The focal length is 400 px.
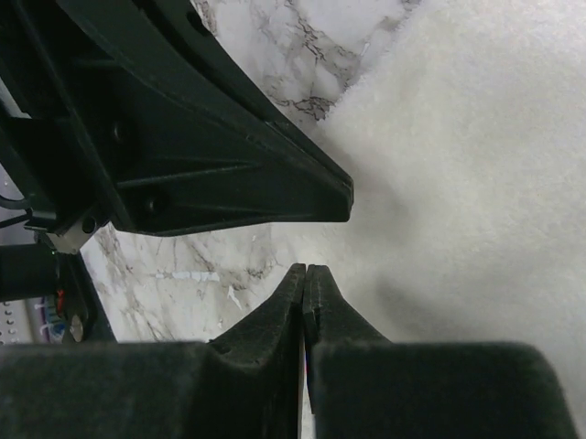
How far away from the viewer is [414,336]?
6.12 inches

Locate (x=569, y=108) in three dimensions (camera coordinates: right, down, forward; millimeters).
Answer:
(85, -34, 114)

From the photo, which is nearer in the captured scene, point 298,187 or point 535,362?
point 535,362

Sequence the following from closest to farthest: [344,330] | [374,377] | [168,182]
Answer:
[374,377], [344,330], [168,182]

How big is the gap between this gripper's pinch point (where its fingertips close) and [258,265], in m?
0.099

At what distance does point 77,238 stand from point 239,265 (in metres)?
0.126

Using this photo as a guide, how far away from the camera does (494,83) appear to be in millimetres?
129

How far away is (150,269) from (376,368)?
33.8 cm

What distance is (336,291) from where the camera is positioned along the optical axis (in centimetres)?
11.2

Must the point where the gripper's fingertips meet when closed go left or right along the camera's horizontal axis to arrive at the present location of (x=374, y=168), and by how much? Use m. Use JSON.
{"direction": "right", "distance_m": 0.027}

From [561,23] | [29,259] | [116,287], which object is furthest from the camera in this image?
[29,259]

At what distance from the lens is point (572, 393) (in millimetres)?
116

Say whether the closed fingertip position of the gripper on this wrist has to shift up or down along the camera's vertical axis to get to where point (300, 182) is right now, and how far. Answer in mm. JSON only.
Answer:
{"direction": "up", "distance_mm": 32}

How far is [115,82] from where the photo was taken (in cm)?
12.5

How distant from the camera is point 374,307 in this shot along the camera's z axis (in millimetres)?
170

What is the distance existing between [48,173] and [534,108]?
6.11 inches

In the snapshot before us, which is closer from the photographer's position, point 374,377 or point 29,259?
point 374,377

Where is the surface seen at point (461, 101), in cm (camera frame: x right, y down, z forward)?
(6.0, -4.2, 13.6)

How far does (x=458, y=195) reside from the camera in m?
0.138

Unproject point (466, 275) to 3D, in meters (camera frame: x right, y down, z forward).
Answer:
(0.062, 0.020, 0.136)

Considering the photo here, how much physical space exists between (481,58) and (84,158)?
0.446 ft

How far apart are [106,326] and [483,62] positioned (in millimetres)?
416

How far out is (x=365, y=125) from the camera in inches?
6.34

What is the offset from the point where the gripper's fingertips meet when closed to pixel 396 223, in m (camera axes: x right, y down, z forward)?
(0.035, -0.018, 0.009)

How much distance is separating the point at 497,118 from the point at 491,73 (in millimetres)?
16

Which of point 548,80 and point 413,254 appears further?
point 413,254

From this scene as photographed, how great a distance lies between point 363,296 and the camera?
0.571ft
